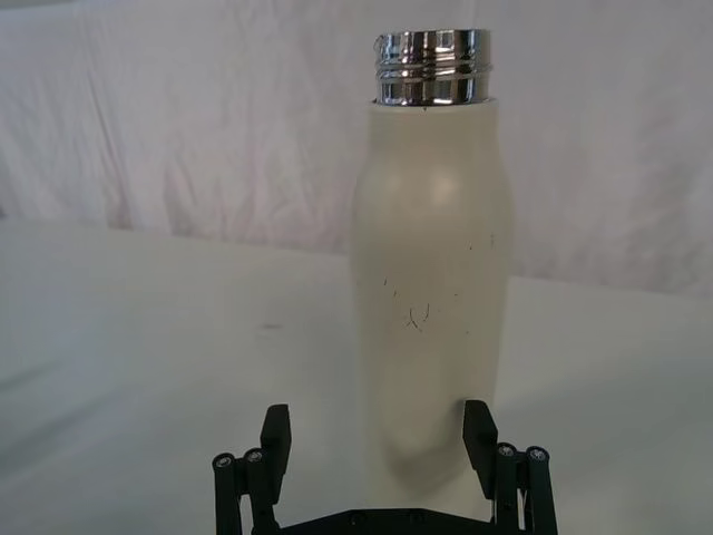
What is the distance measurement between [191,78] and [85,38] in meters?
0.182

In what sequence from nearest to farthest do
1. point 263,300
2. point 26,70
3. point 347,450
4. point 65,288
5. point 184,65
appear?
point 347,450 < point 263,300 < point 65,288 < point 184,65 < point 26,70

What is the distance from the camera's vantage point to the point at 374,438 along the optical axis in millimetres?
213

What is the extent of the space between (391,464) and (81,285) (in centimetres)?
46.1

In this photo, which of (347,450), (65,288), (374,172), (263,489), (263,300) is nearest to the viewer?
(263,489)

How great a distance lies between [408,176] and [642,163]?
1.287ft

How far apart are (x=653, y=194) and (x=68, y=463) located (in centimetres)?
54.8

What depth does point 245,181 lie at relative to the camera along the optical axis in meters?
0.617

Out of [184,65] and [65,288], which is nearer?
[65,288]

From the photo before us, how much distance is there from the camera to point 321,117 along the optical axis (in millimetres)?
535

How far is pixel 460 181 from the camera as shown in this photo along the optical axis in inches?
6.03

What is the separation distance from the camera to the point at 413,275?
6.40 inches

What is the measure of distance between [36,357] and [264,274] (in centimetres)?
22.9

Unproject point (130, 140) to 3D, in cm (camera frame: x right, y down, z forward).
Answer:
(-34.8, -20.4, 66.3)

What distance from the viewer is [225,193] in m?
0.640

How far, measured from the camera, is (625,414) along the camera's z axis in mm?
289

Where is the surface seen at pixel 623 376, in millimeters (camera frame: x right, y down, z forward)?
(196, 76, 324)

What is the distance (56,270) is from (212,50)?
343 mm

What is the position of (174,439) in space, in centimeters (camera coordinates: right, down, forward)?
(-12.2, 10.9, 28.7)

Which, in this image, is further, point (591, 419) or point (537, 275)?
point (537, 275)

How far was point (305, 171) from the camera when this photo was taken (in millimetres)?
575

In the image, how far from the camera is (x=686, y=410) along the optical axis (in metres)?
0.290

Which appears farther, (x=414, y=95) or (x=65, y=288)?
(x=65, y=288)
